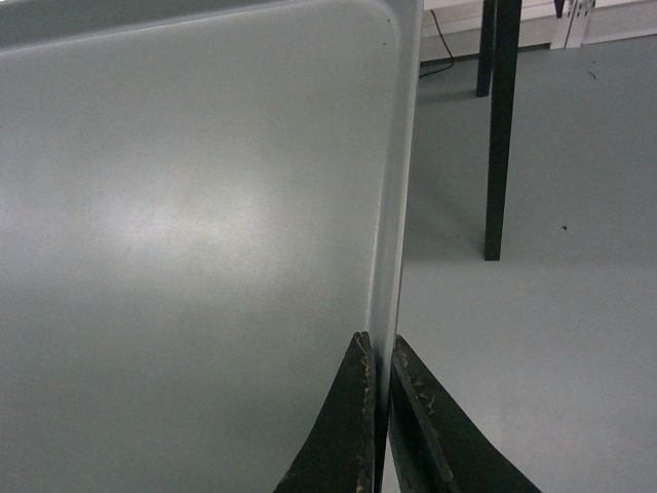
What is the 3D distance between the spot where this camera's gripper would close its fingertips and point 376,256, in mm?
25

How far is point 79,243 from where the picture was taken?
0.139 meters

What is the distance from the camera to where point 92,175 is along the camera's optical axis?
147 millimetres

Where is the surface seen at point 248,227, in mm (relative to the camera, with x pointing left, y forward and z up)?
(27, 124, 8)

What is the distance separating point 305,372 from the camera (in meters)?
0.106

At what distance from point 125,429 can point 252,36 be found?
137 mm

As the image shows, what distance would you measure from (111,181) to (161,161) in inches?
0.80

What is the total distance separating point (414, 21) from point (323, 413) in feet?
0.402

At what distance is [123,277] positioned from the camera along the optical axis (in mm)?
130

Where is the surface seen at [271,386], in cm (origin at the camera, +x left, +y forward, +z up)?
(1.7, 10.8, -3.4)

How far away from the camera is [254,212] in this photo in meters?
0.125

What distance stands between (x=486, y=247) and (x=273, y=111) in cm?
95.9

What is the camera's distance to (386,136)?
0.122m

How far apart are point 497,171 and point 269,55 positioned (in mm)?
711

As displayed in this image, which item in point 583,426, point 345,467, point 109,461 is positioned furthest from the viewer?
point 583,426

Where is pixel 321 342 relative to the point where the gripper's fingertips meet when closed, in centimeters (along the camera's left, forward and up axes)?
(1.3, 0.6, 0.0)

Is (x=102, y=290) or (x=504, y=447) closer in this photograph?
(x=102, y=290)

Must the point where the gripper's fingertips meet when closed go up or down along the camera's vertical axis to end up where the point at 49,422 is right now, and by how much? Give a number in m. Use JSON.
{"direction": "down", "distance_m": 0.028}

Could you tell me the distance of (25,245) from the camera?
0.146 m

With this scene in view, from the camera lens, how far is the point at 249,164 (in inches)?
5.16

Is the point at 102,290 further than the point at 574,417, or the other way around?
the point at 574,417

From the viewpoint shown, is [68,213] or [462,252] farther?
[462,252]

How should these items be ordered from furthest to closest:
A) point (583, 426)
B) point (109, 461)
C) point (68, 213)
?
point (583, 426) > point (68, 213) > point (109, 461)

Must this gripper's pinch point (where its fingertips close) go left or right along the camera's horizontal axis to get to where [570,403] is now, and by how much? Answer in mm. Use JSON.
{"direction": "right", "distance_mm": 464}

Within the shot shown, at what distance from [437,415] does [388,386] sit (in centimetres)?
1.7

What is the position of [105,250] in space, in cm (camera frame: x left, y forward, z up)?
(7.7, 13.5, 0.2)

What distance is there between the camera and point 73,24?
0.175 metres
